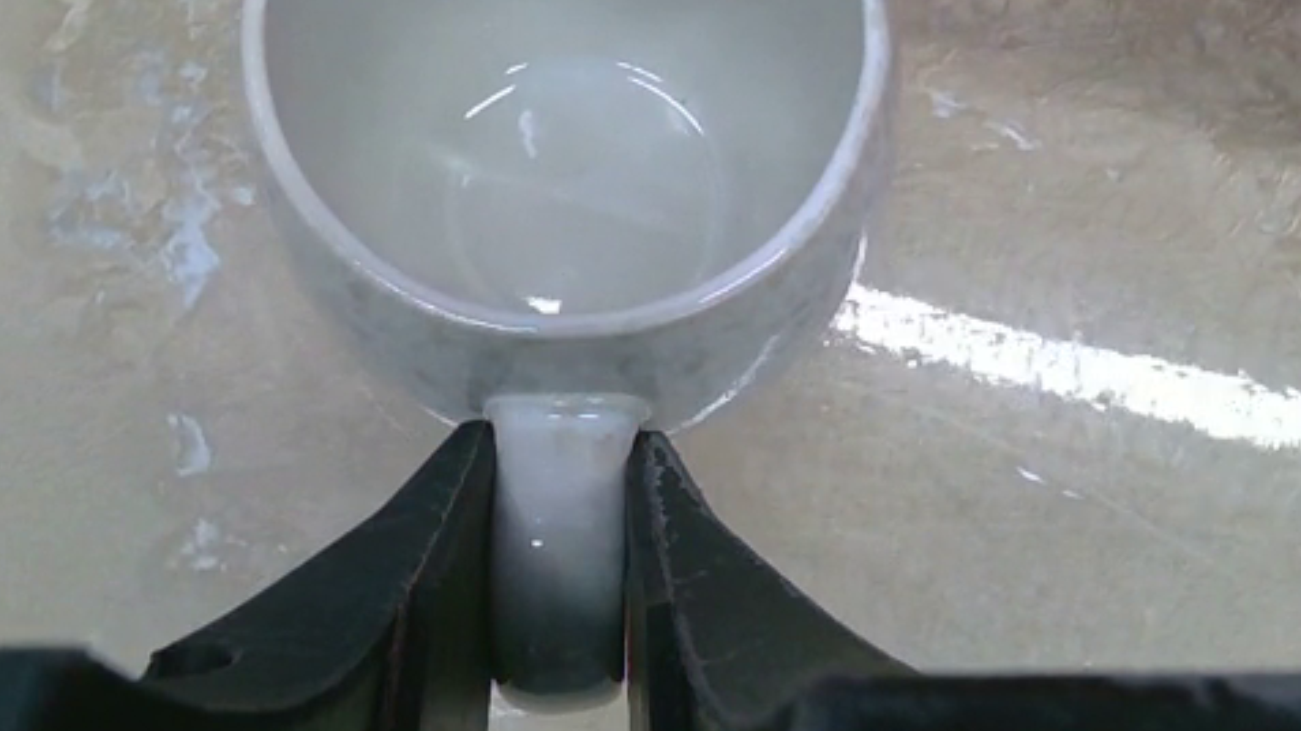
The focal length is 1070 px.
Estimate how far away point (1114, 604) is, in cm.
22.6
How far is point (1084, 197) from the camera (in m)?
0.23
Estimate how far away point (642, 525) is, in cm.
11.1
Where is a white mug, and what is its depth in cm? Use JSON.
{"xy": [565, 45], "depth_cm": 16.1}
